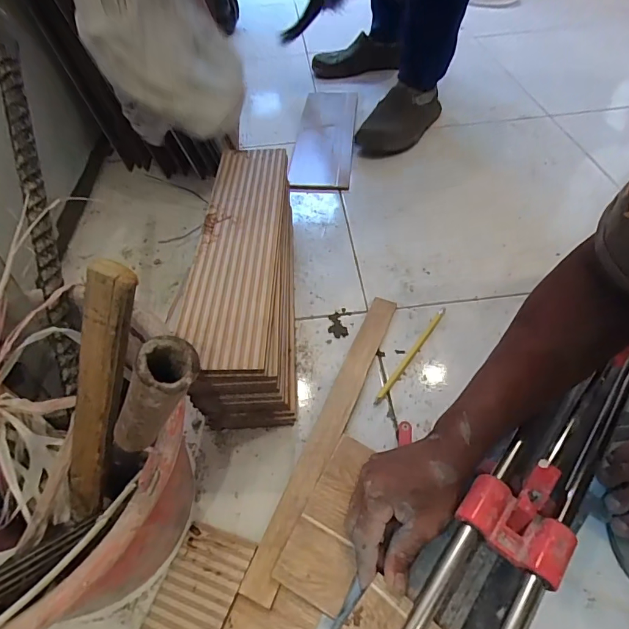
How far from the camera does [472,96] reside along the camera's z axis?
1.059m

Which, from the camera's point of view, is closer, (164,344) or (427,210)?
(164,344)

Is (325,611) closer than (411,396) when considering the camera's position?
Yes

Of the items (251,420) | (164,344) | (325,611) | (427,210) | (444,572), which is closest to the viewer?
(164,344)

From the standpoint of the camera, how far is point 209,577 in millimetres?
400

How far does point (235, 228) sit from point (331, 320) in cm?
18.7

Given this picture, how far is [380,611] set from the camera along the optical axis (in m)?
0.361

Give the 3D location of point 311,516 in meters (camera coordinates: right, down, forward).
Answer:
(-0.003, 0.203, 0.422)

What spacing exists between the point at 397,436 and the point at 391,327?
0.536 ft

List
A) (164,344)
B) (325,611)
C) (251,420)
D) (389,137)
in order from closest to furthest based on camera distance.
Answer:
(164,344) → (325,611) → (251,420) → (389,137)

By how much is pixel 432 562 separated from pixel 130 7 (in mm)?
712

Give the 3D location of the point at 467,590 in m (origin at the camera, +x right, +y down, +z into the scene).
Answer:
(0.137, 0.247, 0.376)

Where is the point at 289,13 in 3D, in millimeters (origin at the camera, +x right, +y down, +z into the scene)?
(-88, -1068, 1492)

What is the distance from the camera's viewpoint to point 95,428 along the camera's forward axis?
0.282 m

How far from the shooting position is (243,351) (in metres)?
0.422

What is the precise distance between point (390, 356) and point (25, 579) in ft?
1.402

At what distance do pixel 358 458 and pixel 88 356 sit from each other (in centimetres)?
30.5

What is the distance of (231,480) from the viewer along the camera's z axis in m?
0.470

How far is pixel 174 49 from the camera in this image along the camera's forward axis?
1.884 ft

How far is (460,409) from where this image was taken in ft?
1.293

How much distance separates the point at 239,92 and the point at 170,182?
0.284 meters

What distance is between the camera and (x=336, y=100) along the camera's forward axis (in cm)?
104.7

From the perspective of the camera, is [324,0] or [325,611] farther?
[324,0]
